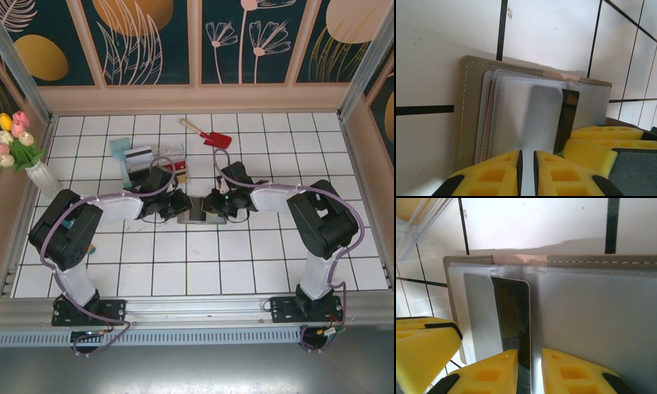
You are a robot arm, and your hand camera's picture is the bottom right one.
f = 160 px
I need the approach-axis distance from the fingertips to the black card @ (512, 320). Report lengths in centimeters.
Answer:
About 0.6 cm.
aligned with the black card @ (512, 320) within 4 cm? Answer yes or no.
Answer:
Yes
